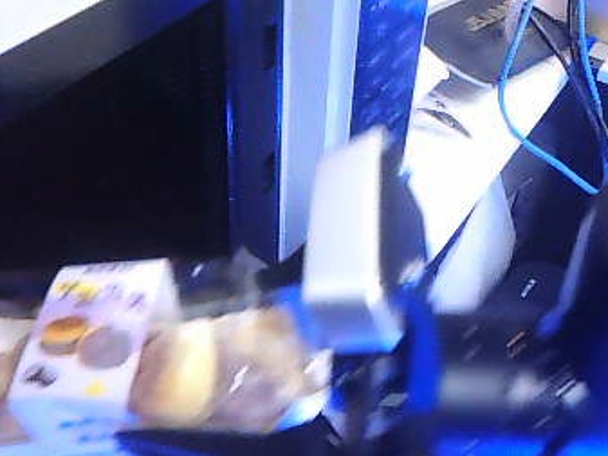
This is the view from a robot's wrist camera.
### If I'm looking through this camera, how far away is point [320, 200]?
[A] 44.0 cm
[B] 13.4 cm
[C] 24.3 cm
[C] 24.3 cm

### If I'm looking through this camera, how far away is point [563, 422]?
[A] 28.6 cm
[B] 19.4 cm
[A] 28.6 cm

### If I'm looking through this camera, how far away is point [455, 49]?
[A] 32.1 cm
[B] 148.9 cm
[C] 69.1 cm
[C] 69.1 cm

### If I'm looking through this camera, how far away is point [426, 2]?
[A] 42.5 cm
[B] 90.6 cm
[A] 42.5 cm

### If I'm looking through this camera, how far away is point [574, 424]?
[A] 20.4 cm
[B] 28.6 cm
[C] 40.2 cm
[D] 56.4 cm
[B] 28.6 cm

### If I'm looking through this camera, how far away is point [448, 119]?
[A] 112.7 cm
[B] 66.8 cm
[B] 66.8 cm

